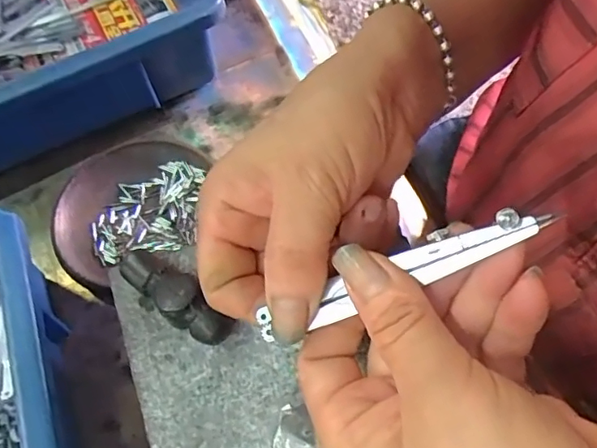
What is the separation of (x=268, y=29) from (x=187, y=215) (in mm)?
182

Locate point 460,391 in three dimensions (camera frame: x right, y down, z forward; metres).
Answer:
(0.043, 0.045, 0.144)

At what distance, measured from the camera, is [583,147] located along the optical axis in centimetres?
20.8

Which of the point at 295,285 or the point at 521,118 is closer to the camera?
the point at 295,285

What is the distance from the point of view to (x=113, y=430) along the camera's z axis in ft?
0.972

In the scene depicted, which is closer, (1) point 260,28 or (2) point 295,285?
(2) point 295,285

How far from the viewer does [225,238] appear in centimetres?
20.9

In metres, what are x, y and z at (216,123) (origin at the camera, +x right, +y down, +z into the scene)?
(-0.061, -0.075, 0.406)

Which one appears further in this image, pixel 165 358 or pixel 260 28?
pixel 260 28

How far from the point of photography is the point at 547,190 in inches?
9.02

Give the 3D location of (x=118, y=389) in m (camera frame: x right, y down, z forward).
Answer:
(-0.104, 0.096, 0.311)

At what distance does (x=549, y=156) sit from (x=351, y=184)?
0.089m

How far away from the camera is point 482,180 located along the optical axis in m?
0.277

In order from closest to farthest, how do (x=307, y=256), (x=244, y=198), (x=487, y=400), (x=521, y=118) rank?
(x=487, y=400)
(x=307, y=256)
(x=244, y=198)
(x=521, y=118)

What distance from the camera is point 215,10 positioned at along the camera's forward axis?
355mm

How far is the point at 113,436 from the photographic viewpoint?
294 millimetres

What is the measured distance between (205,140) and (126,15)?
0.535 ft

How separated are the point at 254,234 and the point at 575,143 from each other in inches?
5.13

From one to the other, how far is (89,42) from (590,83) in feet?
1.301

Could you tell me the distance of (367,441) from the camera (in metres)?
0.161

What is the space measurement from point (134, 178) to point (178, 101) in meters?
0.077

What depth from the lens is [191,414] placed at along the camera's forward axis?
0.801ft

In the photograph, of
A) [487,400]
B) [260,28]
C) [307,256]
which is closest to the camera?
[487,400]
